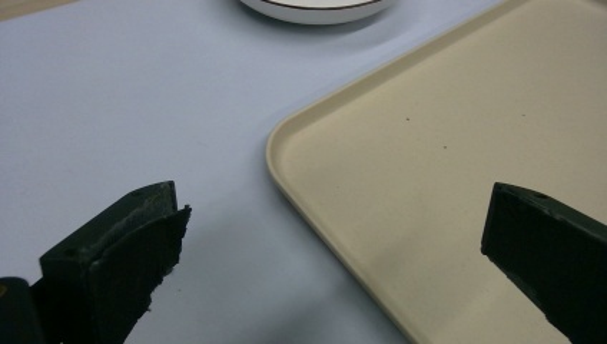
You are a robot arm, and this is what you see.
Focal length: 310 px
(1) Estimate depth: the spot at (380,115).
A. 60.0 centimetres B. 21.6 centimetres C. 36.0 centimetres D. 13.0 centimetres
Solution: B.
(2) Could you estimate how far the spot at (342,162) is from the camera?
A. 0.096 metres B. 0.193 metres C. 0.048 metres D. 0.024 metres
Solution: B.
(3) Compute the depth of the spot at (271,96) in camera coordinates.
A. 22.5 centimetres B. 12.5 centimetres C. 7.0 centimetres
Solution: A.
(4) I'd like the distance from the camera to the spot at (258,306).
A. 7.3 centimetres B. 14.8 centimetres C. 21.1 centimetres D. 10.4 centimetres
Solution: B.
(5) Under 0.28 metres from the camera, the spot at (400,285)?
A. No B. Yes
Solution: B.
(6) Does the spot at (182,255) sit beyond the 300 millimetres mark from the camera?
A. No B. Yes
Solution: A.
